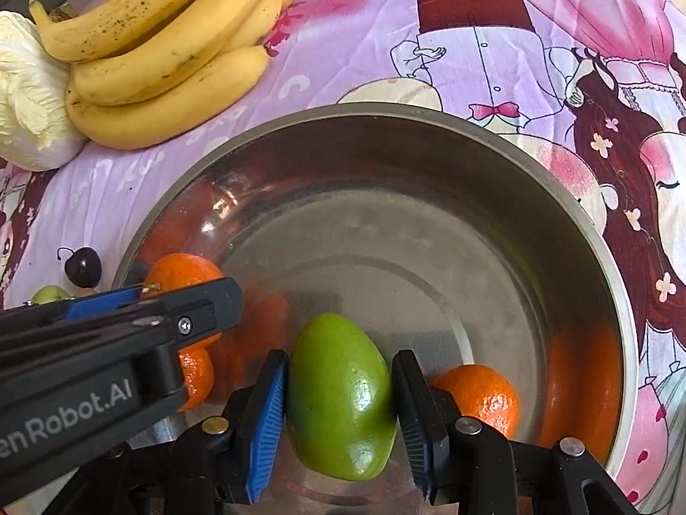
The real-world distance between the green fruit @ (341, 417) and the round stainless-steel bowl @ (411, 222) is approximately 9.5 centimetres.
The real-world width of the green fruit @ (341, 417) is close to 3.3 centimetres.
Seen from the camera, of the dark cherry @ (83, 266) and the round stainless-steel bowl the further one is the dark cherry.
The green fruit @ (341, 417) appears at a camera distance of 9.5 centimetres.
